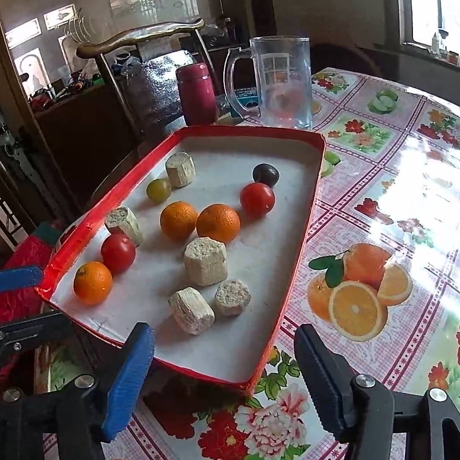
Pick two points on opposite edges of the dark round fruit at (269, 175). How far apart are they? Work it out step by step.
Actual span ≈ 2.8 cm
Edges: (253, 170), (279, 179)
Apparent span = √((279 − 253)² + (179 − 170)²) = 28 px
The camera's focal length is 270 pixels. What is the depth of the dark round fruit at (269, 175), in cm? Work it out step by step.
Distance from the camera = focal length × actual span / apparent span = 270 × 2.8 / 28 = 27.0 cm
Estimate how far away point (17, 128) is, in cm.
80.9
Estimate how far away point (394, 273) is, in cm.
18.7
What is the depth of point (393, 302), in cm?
17.2
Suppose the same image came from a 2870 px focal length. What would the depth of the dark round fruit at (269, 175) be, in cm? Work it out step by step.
Distance from the camera = focal length × actual span / apparent span = 2870 × 2.8 / 28 = 287.0 cm
